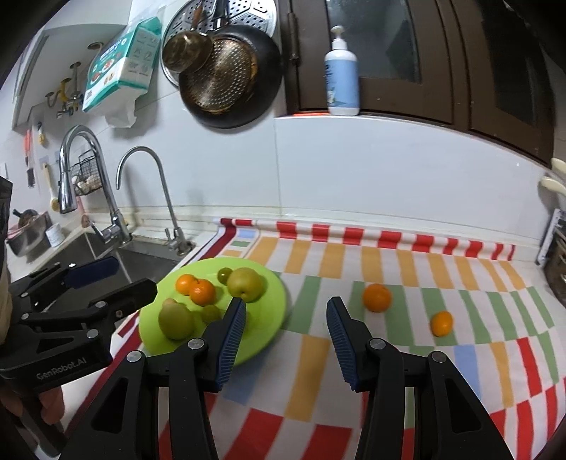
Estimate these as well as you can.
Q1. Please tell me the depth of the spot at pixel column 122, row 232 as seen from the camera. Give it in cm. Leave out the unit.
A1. 52.8

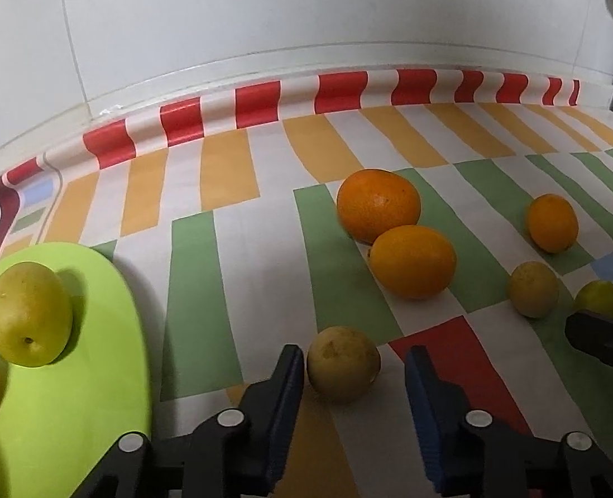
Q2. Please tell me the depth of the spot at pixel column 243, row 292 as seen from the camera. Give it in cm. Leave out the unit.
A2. 16.1

